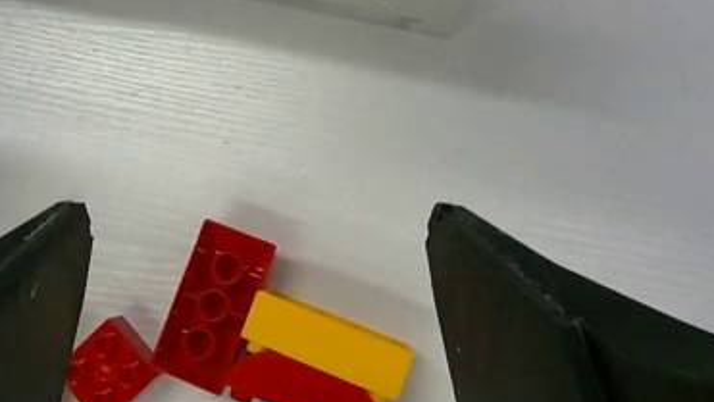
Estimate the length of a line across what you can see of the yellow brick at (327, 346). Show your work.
Actual size ~ 6.2 cm
Opposite edges: (250, 316), (404, 376)
Size in pixels = sqrt((404 - 250)**2 + (376 - 316)**2) = 165 px
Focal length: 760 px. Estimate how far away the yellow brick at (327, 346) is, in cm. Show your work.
Depth = focal length * actual size / size in pixels = 760 * 6.2 / 165 = 28.6 cm
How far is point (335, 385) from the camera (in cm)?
28.4
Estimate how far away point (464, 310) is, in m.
0.121
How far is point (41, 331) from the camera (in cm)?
11.9
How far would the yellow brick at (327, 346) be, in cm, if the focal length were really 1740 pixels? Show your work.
Depth = focal length * actual size / size in pixels = 1740 * 6.2 / 165 = 65.4 cm
